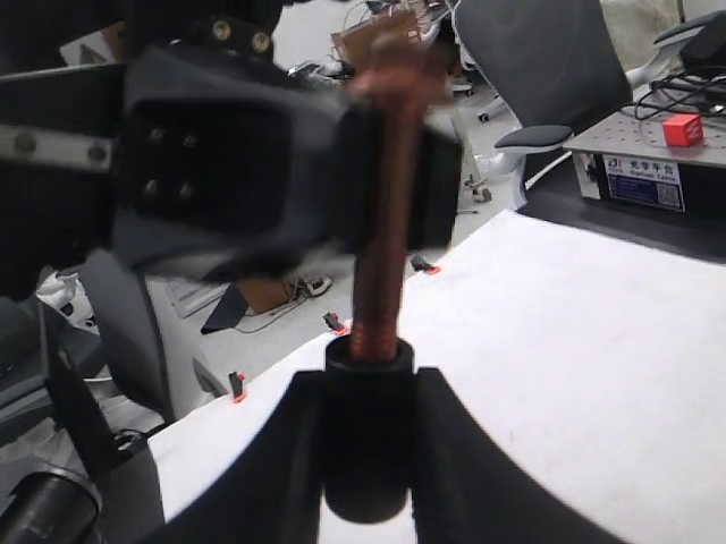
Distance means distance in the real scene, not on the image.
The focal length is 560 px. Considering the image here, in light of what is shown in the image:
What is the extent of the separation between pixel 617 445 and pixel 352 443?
39.8 cm

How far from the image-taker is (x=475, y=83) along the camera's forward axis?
4360mm

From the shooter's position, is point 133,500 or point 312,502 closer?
point 312,502

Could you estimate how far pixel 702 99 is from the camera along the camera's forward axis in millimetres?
762

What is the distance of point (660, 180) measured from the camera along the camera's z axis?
71.4cm

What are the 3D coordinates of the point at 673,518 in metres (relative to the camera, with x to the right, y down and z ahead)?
(0.202, 0.178, 0.367)

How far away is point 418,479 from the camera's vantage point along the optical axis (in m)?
0.11

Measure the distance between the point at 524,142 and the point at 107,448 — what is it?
104.5 centimetres

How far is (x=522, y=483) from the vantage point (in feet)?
0.26

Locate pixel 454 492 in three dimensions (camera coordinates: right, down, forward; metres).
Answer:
(0.013, 0.035, 0.081)

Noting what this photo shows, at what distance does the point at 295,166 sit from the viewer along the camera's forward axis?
0.10 m

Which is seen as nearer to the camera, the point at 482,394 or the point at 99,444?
the point at 482,394

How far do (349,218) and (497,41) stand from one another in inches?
59.60

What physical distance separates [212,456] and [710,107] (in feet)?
2.50

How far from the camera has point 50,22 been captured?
0.19m

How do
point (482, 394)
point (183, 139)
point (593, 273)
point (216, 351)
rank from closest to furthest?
point (183, 139) → point (482, 394) → point (593, 273) → point (216, 351)

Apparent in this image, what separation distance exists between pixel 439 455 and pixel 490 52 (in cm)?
151.9

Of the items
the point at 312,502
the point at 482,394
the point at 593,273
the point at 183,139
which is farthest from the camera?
the point at 593,273

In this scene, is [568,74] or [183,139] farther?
[568,74]

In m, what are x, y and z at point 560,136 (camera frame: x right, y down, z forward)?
(0.422, -0.243, 1.212)

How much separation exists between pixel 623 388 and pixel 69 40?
1.536 ft

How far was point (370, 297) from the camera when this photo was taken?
10.5 cm

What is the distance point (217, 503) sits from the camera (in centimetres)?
7.3
